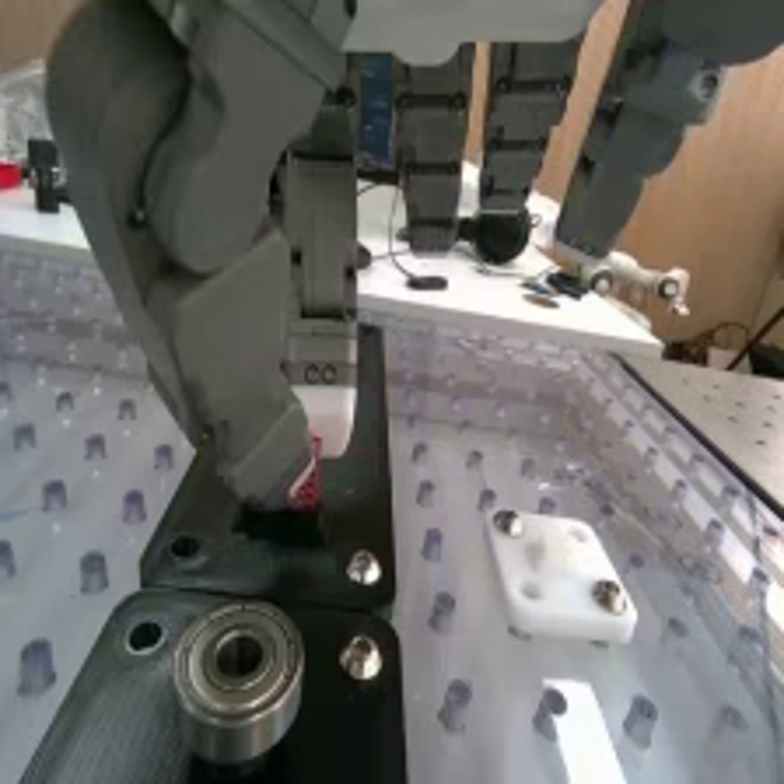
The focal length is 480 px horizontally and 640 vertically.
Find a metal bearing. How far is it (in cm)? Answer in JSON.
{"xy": [239, 666], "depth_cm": 9.5}
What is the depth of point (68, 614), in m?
0.121
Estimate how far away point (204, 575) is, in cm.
12.6
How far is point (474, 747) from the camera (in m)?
0.110
